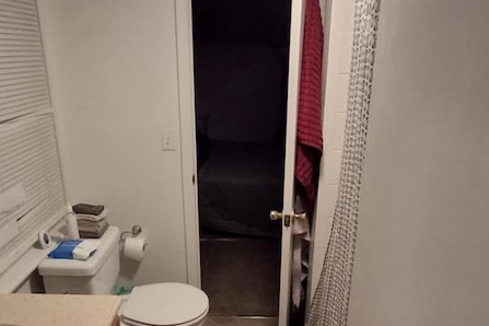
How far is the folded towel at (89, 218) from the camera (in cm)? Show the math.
Edges: (76, 218), (107, 217)
True size ≈ 15.3 cm
Apparent size = sqrt((107 - 76)^2 + (218 - 217)^2) = 31 px
Focal length ≈ 410 px
Depth = focal length * true size / apparent size = 410 * 15.3 / 31 = 202.4 cm
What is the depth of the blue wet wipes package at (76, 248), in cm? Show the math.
Edges: (51, 248), (96, 251)
True size ≈ 20.0 cm
Apparent size = sqrt((96 - 51)^2 + (251 - 248)^2) = 45 px
Depth = focal length * true size / apparent size = 410 * 20.0 / 45 = 182.2 cm
